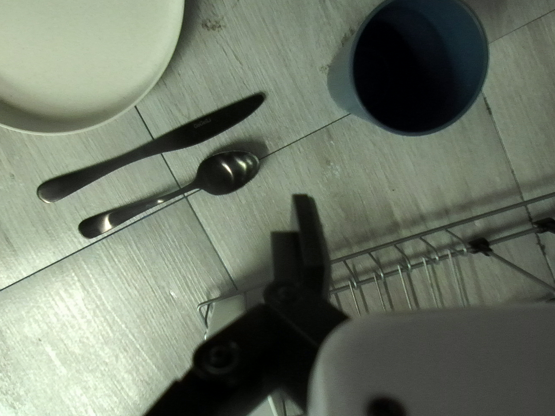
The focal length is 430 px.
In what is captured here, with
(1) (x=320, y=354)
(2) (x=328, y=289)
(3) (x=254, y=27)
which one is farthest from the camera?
(3) (x=254, y=27)

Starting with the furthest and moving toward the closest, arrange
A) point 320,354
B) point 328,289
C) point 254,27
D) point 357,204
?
point 357,204
point 254,27
point 328,289
point 320,354

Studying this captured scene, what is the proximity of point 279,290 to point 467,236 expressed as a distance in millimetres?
404

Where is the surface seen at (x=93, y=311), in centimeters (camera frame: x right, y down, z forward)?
(-19.5, 10.9, 45.4)

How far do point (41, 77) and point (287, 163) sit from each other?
246 millimetres

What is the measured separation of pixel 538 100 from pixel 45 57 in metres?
0.474

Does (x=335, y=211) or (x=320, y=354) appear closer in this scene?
(x=320, y=354)

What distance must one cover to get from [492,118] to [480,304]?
0.197m

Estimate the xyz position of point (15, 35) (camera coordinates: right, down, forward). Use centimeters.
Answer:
(-24.1, -15.9, 39.3)

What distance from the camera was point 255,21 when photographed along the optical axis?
0.405 m

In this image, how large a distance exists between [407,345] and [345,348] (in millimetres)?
11

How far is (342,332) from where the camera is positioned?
8.3 cm

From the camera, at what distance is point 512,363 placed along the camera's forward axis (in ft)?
0.245

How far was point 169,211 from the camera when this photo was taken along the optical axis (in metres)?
0.437

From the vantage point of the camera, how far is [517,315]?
84 mm

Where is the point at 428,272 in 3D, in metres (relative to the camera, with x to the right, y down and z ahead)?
(0.159, 0.068, 0.468)

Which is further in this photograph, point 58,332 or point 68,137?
point 58,332

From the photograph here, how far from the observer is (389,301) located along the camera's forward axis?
0.471 meters

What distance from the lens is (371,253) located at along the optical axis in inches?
18.07

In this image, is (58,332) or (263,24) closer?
(263,24)

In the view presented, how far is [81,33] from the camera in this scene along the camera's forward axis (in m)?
0.396

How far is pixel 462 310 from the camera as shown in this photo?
0.280 feet

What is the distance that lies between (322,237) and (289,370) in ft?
0.122
